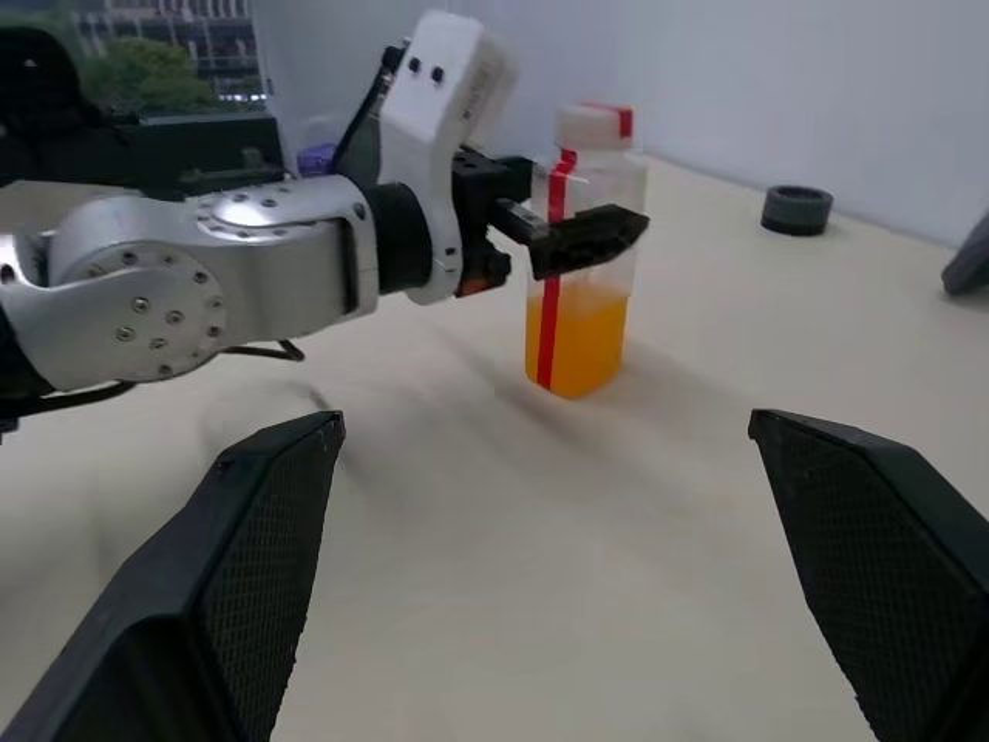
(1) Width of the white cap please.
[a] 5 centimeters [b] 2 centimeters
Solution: b
